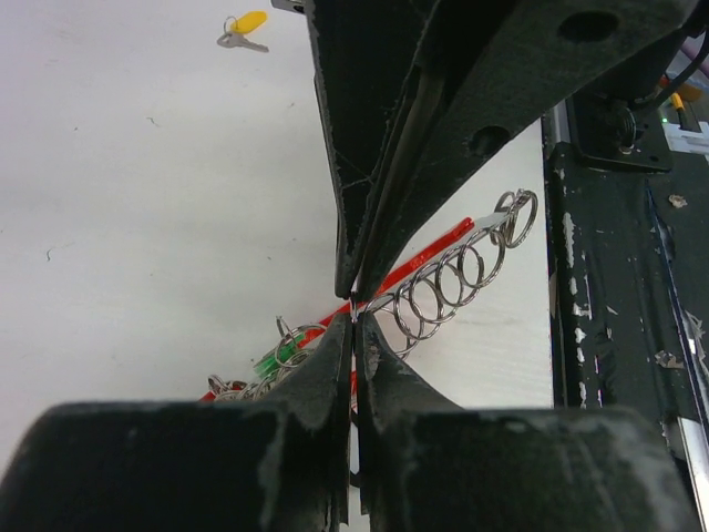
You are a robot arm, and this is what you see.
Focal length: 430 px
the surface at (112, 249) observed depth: 10.6 inches
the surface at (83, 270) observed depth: 10.2 inches
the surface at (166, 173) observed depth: 12.2 inches
